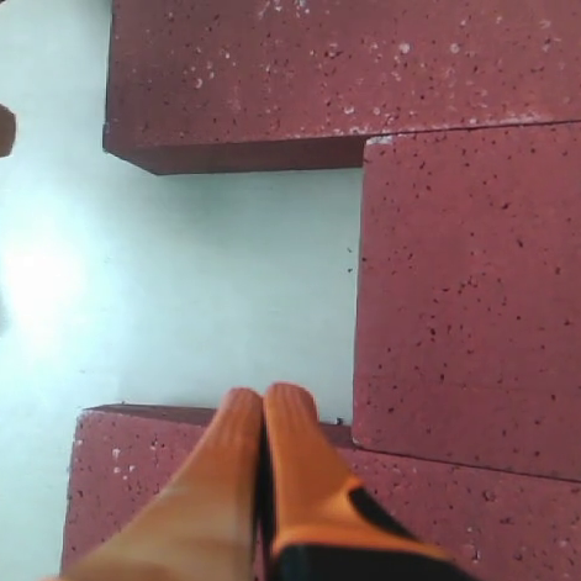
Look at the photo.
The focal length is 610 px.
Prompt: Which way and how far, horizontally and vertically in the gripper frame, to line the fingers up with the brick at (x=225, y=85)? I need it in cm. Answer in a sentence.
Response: It's 1.7 centimetres to the left and 5.4 centimetres up in the gripper's frame.

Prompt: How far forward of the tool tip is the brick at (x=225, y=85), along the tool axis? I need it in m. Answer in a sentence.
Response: The brick at (x=225, y=85) lies ahead of the gripper tips, along the gripper axis, by 0.181 metres.

